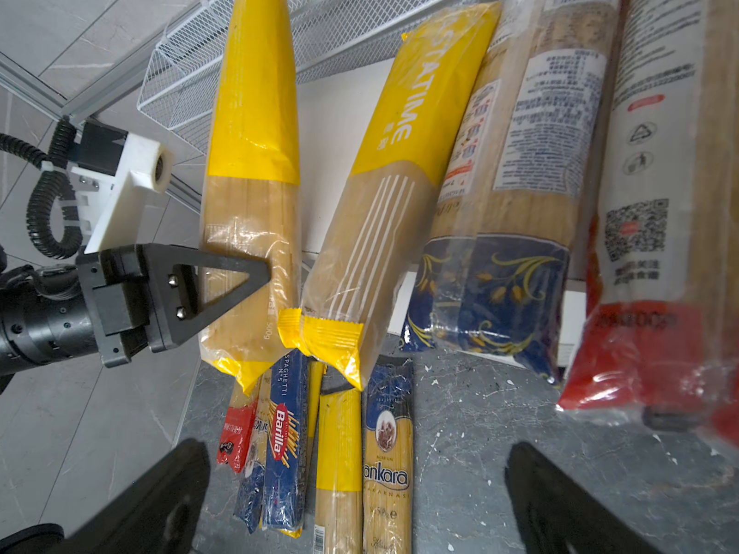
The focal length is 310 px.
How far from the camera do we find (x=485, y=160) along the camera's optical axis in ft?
0.58

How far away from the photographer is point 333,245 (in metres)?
0.20

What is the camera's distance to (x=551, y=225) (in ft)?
0.48

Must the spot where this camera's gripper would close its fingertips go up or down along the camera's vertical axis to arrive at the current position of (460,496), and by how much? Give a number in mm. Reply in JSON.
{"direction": "down", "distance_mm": 241}

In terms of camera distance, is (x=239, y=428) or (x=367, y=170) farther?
(x=239, y=428)

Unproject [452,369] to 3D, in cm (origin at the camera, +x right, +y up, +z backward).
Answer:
(13.4, -14.1, -51.0)

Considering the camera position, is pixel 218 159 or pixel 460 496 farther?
pixel 460 496

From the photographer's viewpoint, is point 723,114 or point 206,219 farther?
point 206,219

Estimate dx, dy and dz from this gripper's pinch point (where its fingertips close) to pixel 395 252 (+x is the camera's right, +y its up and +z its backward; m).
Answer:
(0.019, 0.063, -0.081)

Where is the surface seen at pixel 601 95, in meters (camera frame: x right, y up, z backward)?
(0.125, 0.092, -0.173)

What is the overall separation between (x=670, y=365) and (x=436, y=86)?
188 millimetres

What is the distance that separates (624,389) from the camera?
121 millimetres

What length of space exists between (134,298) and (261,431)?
0.48 metres

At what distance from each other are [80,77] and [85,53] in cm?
6.9

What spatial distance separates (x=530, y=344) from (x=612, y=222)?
0.210 ft

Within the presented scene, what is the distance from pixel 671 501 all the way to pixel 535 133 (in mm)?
440

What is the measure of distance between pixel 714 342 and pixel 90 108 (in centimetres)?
85.8

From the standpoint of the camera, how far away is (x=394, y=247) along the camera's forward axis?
17.6 centimetres

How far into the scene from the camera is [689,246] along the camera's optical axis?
0.12 meters

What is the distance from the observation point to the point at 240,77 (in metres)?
0.23

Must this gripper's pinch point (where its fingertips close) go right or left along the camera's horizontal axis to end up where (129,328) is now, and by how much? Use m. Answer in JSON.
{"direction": "left", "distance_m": 0.141}

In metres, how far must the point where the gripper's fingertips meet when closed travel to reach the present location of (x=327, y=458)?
0.49

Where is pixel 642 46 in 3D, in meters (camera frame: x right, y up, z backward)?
(0.136, 0.108, -0.161)

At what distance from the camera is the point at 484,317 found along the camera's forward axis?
14.4 centimetres

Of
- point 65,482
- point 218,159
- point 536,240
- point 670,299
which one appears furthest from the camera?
point 65,482

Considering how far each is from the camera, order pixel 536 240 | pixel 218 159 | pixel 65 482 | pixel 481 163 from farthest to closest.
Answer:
pixel 65 482 > pixel 218 159 > pixel 481 163 > pixel 536 240

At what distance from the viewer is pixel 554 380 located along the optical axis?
131 millimetres
